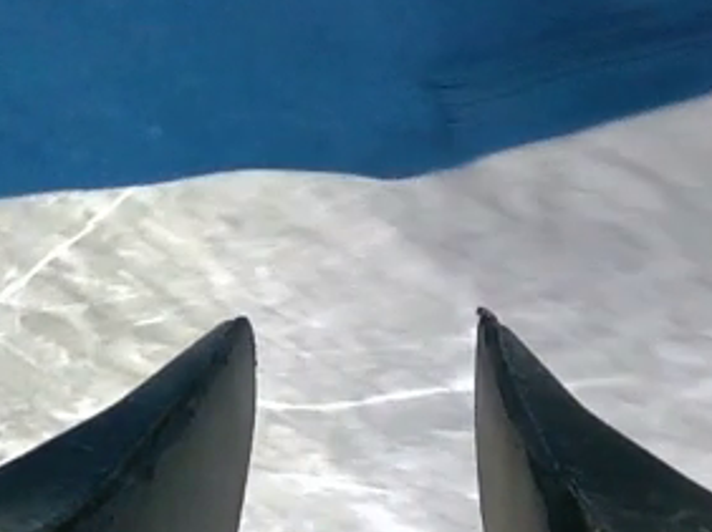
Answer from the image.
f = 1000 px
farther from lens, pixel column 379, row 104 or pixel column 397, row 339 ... Pixel column 397, row 339
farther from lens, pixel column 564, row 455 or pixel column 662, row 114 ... Pixel column 662, row 114
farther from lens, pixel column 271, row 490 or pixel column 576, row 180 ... Pixel column 271, row 490
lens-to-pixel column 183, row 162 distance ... 7.2 inches
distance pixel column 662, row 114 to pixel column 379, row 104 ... 2.0 inches
